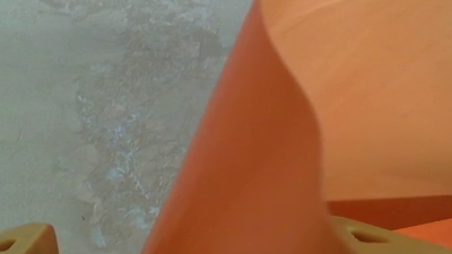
Q1. Say the depth of the thin bright orange paper sheet at (431, 137). Give it in centimeters. Number only.
A1. 10

Q2. Using the camera on the wrist, should the hand be nudged up or down to point right at the thin bright orange paper sheet at (431, 137)?
A2. up

Q3. In the photo, does the thin bright orange paper sheet at (431, 137) appear to the left of the hand?
A3. Nope

